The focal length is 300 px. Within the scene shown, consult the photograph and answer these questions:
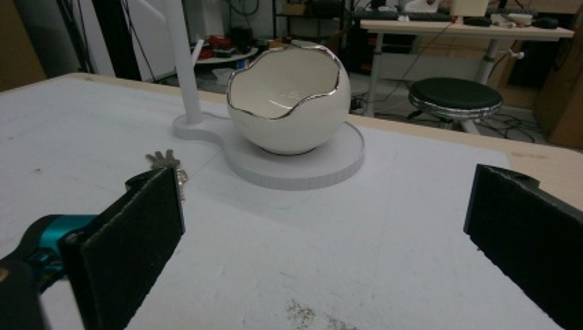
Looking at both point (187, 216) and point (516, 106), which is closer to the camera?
point (187, 216)

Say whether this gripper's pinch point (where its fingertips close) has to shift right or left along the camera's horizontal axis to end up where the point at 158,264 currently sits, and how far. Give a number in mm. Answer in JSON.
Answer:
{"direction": "left", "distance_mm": 43}

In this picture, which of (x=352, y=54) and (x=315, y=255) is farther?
(x=352, y=54)

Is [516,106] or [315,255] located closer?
[315,255]

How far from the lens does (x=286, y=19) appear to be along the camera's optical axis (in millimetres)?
3089

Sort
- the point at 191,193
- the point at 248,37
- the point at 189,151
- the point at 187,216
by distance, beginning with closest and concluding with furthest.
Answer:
1. the point at 187,216
2. the point at 191,193
3. the point at 189,151
4. the point at 248,37

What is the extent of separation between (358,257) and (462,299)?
0.075 m

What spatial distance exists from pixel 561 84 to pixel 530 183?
2.317m

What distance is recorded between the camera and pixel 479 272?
0.222 metres

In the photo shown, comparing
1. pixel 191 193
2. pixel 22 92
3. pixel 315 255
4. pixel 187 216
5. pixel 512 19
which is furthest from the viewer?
pixel 512 19

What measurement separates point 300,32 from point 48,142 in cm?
305.2

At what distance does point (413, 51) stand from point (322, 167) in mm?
2341

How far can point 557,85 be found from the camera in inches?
70.84

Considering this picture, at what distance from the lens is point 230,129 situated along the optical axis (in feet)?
1.257

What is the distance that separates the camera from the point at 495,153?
1.207 feet

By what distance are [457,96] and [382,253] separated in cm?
100.1

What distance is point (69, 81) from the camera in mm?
585

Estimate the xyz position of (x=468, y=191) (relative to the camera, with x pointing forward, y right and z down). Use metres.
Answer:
(0.302, 0.180, 0.028)

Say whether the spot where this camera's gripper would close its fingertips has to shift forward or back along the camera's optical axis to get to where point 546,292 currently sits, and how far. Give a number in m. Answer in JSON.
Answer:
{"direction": "back", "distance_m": 0.044}

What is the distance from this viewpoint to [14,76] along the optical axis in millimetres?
1274

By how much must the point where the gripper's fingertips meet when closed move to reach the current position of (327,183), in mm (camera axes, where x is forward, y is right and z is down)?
(195, 29, 13)

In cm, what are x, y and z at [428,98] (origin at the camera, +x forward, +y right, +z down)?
(104.1, 48.0, -23.2)

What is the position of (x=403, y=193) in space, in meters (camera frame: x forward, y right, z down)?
(0.300, 0.113, 0.029)

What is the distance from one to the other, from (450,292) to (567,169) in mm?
286

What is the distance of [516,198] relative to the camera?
0.075 metres

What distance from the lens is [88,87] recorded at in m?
0.560

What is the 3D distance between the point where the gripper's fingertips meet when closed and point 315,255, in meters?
0.140
